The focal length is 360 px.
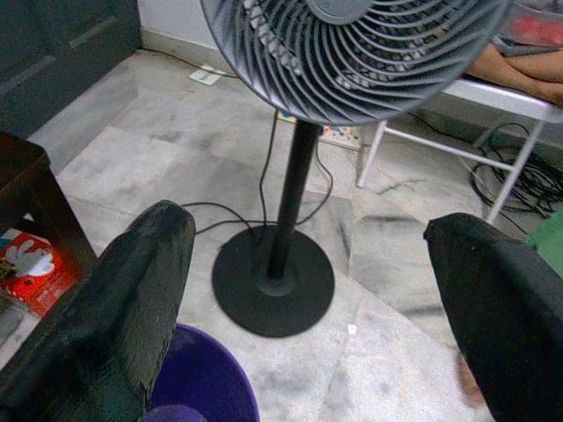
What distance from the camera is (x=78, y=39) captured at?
1088 millimetres

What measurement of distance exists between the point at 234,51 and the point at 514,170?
938mm

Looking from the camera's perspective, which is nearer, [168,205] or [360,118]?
[168,205]

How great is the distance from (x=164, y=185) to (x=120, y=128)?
27.4cm

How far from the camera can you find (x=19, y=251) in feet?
2.271

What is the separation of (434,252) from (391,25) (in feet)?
0.826

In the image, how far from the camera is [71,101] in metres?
1.132

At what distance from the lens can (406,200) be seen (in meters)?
1.072

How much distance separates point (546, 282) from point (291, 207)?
591 mm

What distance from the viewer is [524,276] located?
6.6cm

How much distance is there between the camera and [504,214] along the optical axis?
1.084 metres

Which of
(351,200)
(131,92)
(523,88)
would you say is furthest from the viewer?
(131,92)

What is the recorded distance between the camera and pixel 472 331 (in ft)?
0.261

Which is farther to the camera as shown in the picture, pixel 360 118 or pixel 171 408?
pixel 171 408

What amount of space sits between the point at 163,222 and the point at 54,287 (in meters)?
0.759

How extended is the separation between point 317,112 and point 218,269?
1.864 ft

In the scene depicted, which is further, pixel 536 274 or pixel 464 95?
pixel 464 95

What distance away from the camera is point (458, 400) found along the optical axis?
75.2 cm

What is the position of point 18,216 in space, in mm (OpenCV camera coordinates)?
(-334, 10, 457)

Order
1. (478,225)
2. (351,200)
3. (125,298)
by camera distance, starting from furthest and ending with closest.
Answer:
(351,200), (478,225), (125,298)

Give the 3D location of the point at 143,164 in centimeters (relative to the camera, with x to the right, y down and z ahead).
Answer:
(-39.0, -12.6, 102.0)

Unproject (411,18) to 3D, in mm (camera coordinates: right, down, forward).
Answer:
(105, -153, 285)

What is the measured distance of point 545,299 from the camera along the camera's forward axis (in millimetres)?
61
